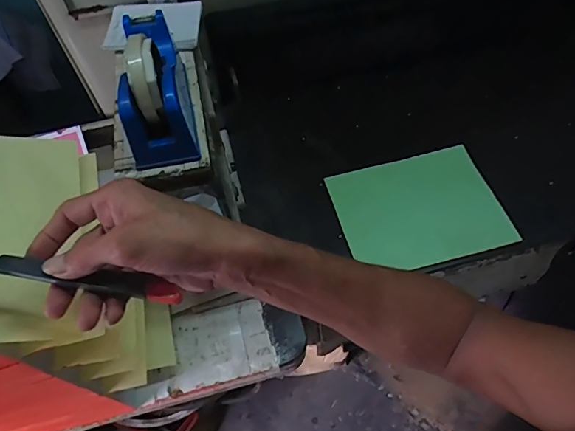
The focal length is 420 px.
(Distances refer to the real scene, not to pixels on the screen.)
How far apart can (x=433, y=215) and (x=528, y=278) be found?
0.224 metres

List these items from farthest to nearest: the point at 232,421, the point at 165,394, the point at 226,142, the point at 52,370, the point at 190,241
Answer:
the point at 232,421, the point at 226,142, the point at 165,394, the point at 52,370, the point at 190,241

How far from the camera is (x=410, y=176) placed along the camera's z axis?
2.528 feet

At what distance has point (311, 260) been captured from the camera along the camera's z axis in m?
0.315

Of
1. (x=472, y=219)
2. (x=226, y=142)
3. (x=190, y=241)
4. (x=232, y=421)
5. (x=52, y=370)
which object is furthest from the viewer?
(x=232, y=421)

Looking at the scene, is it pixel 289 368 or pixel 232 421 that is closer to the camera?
pixel 289 368

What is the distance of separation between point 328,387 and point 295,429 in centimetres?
17.5

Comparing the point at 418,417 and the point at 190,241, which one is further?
the point at 418,417

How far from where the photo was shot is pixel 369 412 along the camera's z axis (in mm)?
1406

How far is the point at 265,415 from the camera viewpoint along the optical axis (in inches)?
54.95

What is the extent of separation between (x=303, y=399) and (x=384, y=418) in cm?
27.1

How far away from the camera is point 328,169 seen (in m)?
0.831

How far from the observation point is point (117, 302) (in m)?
0.284

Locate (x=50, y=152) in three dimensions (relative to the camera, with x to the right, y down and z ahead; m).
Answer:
(-0.241, -0.064, 0.419)

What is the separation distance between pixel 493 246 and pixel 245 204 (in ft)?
1.475

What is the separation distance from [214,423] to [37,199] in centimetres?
120.4

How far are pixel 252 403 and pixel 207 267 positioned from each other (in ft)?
4.152

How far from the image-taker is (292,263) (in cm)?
30.5

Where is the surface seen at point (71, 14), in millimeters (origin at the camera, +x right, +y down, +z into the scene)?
(-326, -303, 620)

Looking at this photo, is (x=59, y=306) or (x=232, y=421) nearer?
(x=59, y=306)

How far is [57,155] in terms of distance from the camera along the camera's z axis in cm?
42.1

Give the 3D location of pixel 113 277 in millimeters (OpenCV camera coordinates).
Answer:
(-116, 41, 277)

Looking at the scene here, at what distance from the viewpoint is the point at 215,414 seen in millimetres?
1382
